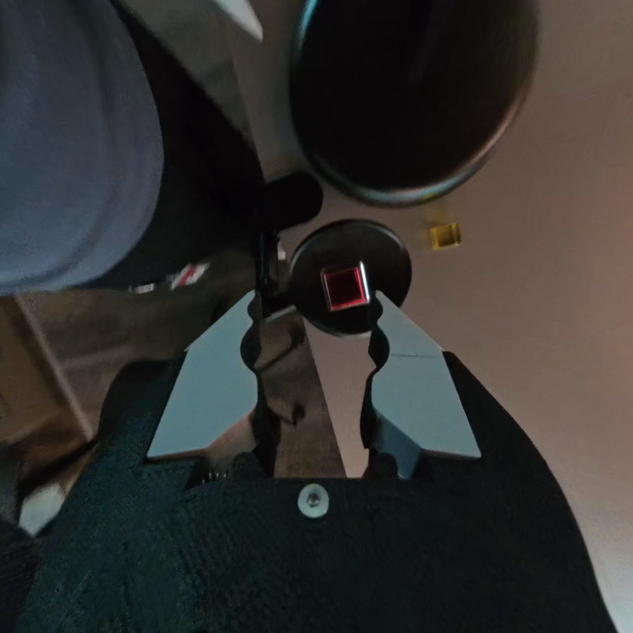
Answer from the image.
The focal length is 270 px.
How far away does the spot at pixel x=620, y=86 sit from the point where this was shot? (Unit: centimetres) Approximately 27.1 centimetres
How far do you reckon the spot at pixel x=479, y=549 is from the spot at pixel x=101, y=309? (Unit: centimetres) Approximately 168.5 centimetres
Can you tell me which is farther away, the spot at pixel x=166, y=487 or the spot at pixel x=151, y=273? The spot at pixel x=151, y=273
Could you estimate how far the spot at pixel x=479, y=549 is from the camera? (Unit: centimetres) Approximately 4.4 centimetres
depth check: the spot at pixel x=258, y=339 vs the spot at pixel x=156, y=330, which is farther The spot at pixel x=156, y=330
